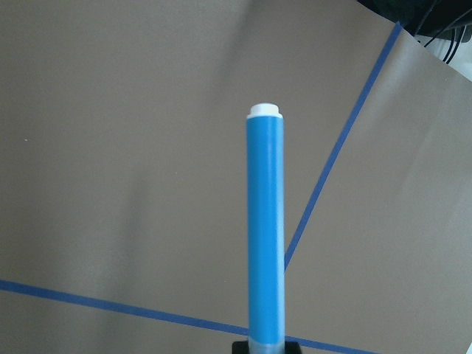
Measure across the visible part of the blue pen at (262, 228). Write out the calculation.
Physical size ≈ 1.4 cm
Opposite edges: (248, 228), (283, 228)
Apparent size = 283 - 248 = 35 px
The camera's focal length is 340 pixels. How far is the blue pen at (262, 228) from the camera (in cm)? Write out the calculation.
Distance = focal length · physical size / apparent size = 340 · 1.4 / 35 = 13.6 cm
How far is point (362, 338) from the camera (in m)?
0.484
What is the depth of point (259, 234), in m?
0.129
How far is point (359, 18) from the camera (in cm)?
36.3
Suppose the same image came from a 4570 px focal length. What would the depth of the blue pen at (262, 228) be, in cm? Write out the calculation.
Distance = focal length · physical size / apparent size = 4570 · 1.4 / 35 = 182.8 cm
